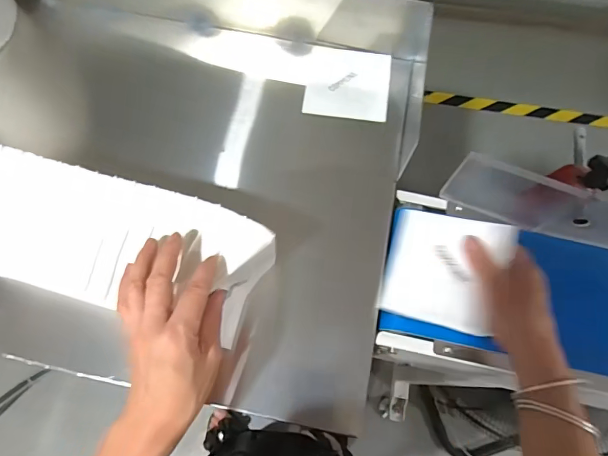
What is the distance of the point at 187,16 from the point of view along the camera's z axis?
1.970ft

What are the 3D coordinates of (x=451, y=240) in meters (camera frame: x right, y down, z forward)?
(0.163, 0.013, 0.451)

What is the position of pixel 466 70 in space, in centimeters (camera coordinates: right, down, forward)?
(80.4, -77.7, 200.9)

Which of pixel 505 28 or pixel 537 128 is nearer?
pixel 537 128

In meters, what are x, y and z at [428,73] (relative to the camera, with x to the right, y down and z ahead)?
(0.628, -0.778, 2.046)

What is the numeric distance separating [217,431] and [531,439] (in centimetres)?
32.0

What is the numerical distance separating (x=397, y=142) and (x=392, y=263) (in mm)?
171

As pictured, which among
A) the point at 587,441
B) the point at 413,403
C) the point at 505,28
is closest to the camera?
the point at 587,441

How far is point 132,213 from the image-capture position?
0.384 meters

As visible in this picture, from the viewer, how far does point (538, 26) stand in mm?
1826

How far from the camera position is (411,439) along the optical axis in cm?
124.7

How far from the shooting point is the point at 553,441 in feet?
1.127

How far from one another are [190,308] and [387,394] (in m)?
1.082

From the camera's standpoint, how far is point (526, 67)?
1927 millimetres

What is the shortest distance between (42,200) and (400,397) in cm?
105.4

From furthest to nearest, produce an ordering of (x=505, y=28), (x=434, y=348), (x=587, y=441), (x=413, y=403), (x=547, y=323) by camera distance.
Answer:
(x=505, y=28), (x=413, y=403), (x=434, y=348), (x=547, y=323), (x=587, y=441)

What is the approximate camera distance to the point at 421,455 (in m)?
1.240

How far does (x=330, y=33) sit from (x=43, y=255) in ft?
1.511

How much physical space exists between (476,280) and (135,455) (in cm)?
34.9

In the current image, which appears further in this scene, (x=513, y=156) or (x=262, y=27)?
(x=513, y=156)

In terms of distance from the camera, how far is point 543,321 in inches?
14.97

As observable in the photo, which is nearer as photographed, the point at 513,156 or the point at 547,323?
the point at 547,323

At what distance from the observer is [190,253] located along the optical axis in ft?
1.228
